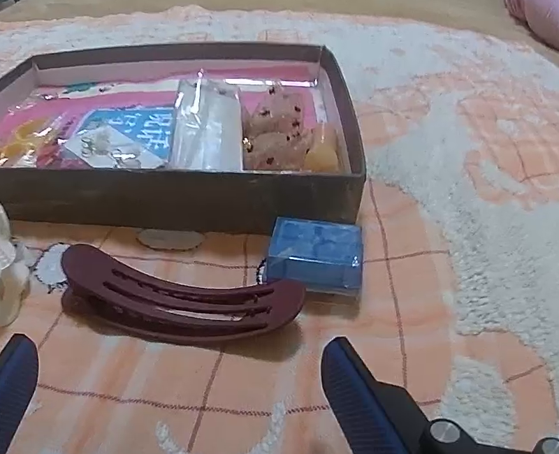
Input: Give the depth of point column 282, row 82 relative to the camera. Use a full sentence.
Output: Point column 282, row 82 has a depth from the camera of 393mm.
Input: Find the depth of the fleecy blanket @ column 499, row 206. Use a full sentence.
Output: As far as I can tell, the fleecy blanket @ column 499, row 206 is 255mm from the camera.
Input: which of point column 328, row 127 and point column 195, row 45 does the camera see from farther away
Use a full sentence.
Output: Of point column 328, row 127 and point column 195, row 45, the one with the larger depth is point column 195, row 45.
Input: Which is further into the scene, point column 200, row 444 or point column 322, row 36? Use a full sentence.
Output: Between point column 200, row 444 and point column 322, row 36, the one lying at greater depth is point column 322, row 36.
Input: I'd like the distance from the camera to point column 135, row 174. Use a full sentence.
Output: Point column 135, row 174 lies at roughly 205mm from the camera.
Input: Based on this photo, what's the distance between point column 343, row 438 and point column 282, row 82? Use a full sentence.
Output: The Euclidean distance from point column 343, row 438 to point column 282, row 82 measures 330mm.
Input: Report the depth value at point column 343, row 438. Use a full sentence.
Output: In this image, the depth of point column 343, row 438 is roughly 140mm.
